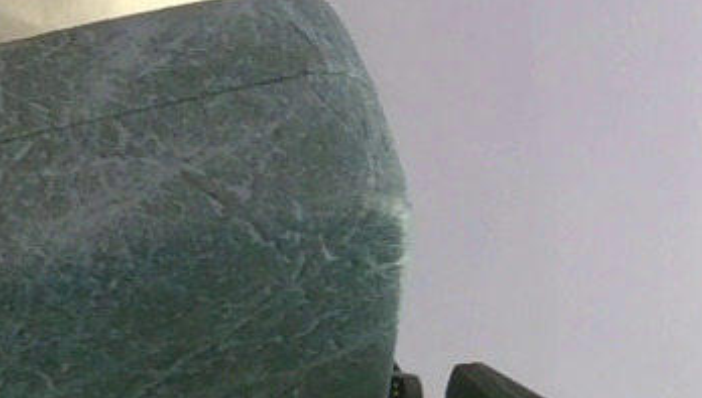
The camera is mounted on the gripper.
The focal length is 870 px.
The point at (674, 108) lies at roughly 86.7 cm from the camera.
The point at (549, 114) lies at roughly 87.0 cm from the camera.
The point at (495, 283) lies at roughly 85.6 cm from the camera.
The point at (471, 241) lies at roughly 86.0 cm from the camera.
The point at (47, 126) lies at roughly 8.7 cm from the camera.
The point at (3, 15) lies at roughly 35.2 cm from the camera.
